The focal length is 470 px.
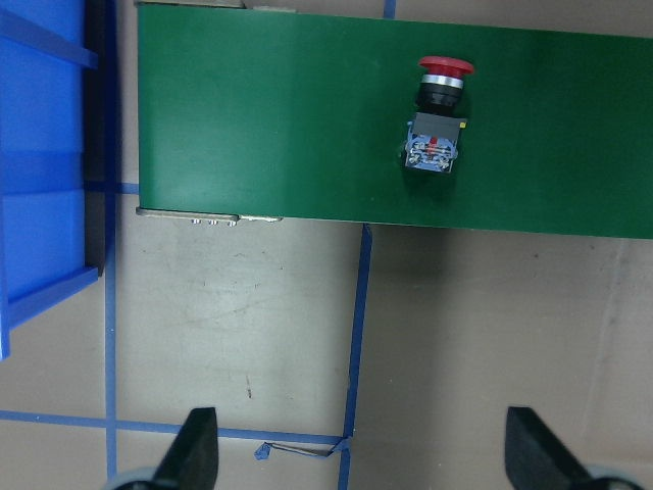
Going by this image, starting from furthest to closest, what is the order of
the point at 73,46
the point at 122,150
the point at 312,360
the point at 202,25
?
1. the point at 312,360
2. the point at 122,150
3. the point at 73,46
4. the point at 202,25

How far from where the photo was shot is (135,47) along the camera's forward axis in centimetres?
41.2

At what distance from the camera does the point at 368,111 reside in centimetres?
35.6

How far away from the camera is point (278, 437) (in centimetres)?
47.8

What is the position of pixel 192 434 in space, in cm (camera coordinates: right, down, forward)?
(-3.6, 5.0, 12.6)

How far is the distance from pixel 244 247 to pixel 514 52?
27.7 centimetres

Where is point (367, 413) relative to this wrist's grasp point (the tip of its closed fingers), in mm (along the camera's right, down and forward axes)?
(26, 110, 315)

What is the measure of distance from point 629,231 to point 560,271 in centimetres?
8.7

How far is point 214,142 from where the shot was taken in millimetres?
359

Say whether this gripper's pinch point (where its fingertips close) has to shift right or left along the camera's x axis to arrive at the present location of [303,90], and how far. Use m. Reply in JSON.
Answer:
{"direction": "left", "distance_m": 0.032}

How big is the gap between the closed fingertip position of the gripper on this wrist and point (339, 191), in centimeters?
22.8

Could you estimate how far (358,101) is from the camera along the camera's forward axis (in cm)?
35.5

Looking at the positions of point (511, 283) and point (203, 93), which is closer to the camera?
point (203, 93)

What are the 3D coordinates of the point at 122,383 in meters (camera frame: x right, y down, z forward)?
(-0.205, 0.135, 0.470)

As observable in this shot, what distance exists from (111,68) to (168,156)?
0.406 feet

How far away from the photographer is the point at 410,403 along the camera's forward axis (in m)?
0.474

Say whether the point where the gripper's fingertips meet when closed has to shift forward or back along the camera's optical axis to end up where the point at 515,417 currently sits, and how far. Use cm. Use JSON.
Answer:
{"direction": "back", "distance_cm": 2.2}

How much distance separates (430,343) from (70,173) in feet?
1.183

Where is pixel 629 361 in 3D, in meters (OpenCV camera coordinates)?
(0.296, 0.113, 0.466)

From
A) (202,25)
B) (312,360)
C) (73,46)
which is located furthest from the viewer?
(312,360)

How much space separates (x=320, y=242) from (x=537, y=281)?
0.687ft

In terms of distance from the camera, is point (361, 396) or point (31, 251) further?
point (361, 396)

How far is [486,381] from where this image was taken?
18.48 inches

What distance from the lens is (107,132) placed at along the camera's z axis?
0.425 meters

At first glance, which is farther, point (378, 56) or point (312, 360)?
point (312, 360)

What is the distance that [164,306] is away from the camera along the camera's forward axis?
0.456m

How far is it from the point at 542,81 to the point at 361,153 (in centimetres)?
14.4
